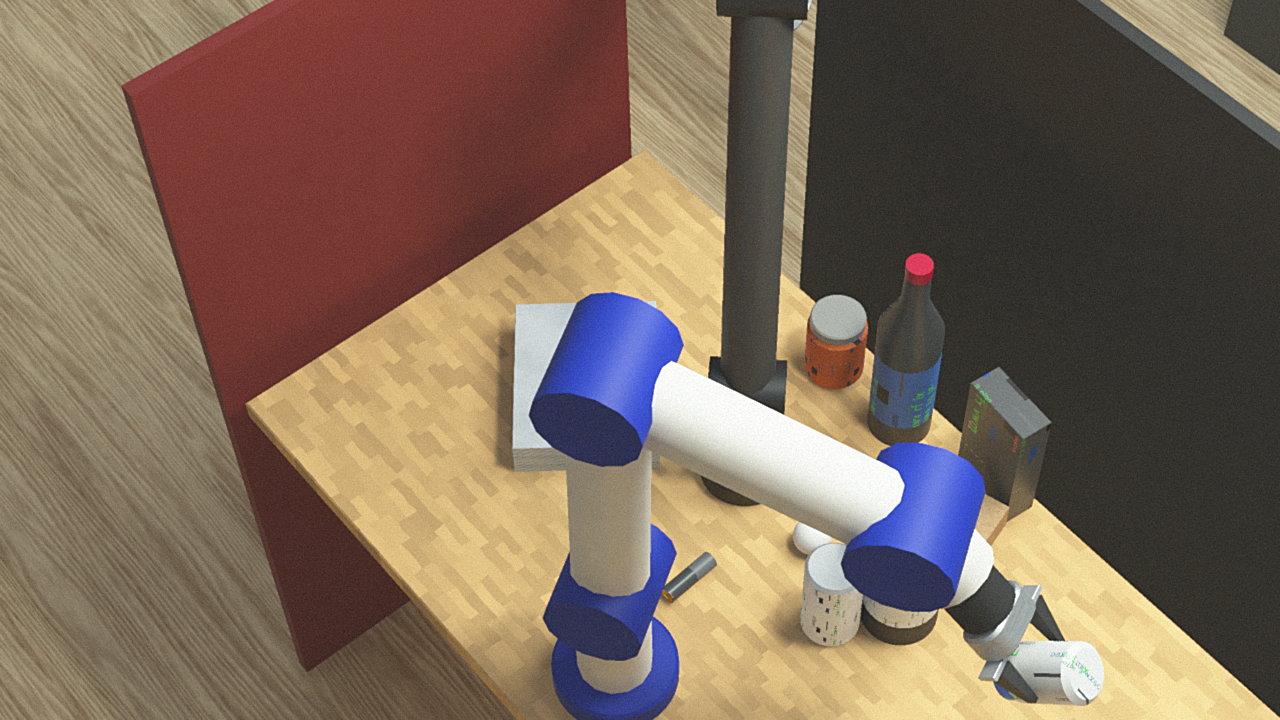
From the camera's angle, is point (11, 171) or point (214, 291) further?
point (11, 171)

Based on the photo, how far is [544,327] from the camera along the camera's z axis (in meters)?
2.643

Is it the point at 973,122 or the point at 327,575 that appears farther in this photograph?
the point at 327,575

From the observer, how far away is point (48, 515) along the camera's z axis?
135.25 inches

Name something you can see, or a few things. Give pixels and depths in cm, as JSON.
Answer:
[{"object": "bottle", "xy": [907, 360], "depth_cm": 244.9}, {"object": "can", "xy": [829, 598], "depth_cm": 234.6}]

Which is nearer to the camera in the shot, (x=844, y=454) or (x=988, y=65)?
(x=844, y=454)

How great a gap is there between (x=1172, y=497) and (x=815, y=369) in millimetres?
602

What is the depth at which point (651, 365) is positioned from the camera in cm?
192.8

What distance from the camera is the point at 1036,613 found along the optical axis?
2092 millimetres

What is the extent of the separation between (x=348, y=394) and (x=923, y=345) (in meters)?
0.707

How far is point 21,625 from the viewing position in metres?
3.320

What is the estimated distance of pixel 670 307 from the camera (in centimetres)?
272.1

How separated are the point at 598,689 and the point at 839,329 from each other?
20.50 inches

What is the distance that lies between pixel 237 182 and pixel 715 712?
793 mm

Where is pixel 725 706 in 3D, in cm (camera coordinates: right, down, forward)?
(9.4, 38.0, 239.5)

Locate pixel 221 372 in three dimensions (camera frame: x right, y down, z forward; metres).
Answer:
(-0.508, 0.015, 2.649)

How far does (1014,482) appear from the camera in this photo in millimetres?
2455

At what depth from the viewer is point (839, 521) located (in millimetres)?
1969
